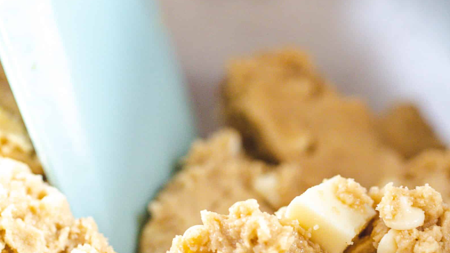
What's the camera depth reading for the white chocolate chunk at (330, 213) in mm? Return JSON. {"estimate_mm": 228}
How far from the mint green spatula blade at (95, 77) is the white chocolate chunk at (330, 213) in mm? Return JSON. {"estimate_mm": 83}
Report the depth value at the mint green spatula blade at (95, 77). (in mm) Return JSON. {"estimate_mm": 289}
